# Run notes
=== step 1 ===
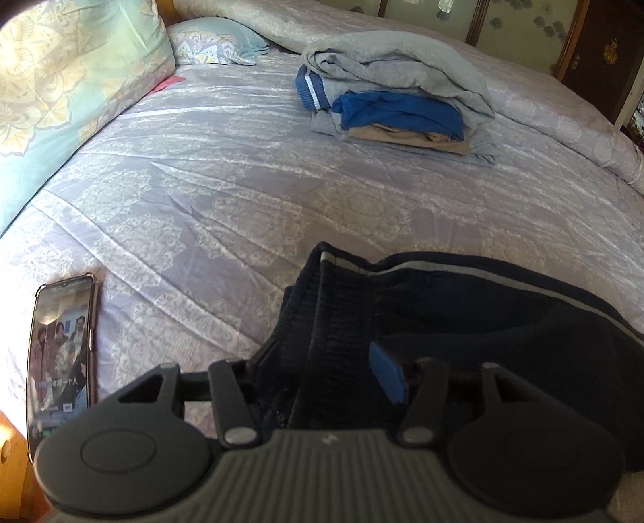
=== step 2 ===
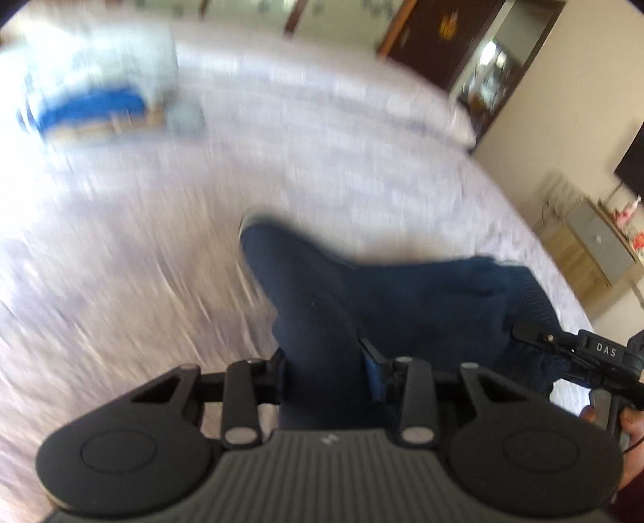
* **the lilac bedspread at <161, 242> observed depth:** 26 cm
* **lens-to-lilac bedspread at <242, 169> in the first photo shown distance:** 32 cm
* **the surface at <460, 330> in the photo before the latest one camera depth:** 21 cm
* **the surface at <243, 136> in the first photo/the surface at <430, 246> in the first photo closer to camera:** The surface at <430, 246> in the first photo
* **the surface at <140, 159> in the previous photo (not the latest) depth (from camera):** 32 cm
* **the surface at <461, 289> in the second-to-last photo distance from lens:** 23 cm
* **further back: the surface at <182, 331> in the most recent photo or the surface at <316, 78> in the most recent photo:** The surface at <316, 78> in the most recent photo
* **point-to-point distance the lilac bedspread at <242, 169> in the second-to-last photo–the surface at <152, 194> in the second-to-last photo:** 11 cm
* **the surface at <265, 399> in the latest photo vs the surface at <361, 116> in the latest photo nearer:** The surface at <265, 399> in the latest photo
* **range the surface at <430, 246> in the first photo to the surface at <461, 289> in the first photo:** 8 cm
